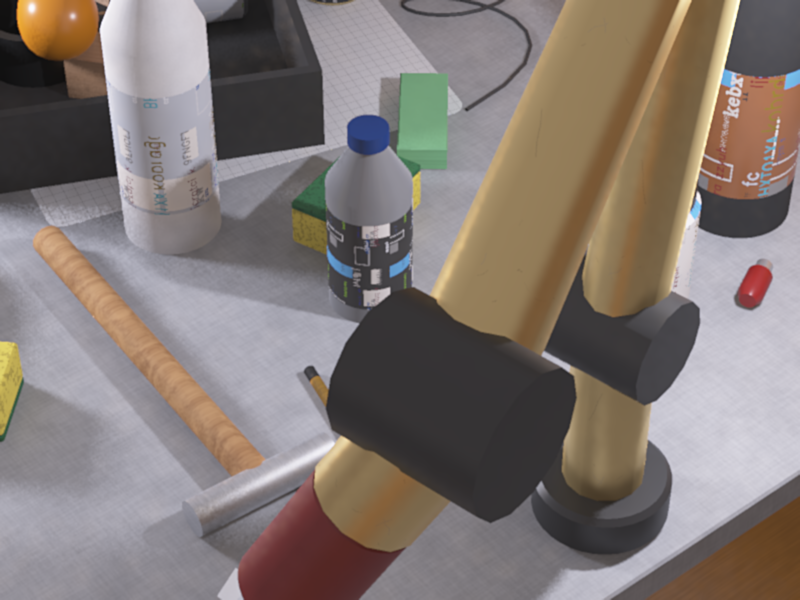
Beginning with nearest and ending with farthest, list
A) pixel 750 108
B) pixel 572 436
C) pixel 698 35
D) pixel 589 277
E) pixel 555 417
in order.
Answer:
pixel 555 417, pixel 698 35, pixel 589 277, pixel 572 436, pixel 750 108

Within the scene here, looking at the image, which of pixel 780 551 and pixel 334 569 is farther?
pixel 780 551

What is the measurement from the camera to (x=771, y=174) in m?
1.526

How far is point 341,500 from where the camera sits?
2.780ft

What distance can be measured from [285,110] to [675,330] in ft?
1.660

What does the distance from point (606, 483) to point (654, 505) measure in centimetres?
3.7

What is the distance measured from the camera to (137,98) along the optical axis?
145.2cm

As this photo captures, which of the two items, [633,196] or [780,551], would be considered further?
[780,551]

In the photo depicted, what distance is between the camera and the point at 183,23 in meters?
1.429

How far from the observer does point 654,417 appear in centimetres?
142.2

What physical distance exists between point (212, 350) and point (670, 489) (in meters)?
0.360

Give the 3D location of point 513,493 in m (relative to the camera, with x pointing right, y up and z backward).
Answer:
(0.047, -0.080, -0.826)

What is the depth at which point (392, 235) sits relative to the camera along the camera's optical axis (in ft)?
4.727

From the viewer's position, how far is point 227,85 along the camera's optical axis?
159.0 centimetres

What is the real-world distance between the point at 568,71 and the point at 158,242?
0.707 metres

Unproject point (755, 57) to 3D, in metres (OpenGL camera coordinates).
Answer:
(0.257, 0.175, -1.449)

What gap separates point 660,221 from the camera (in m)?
1.174
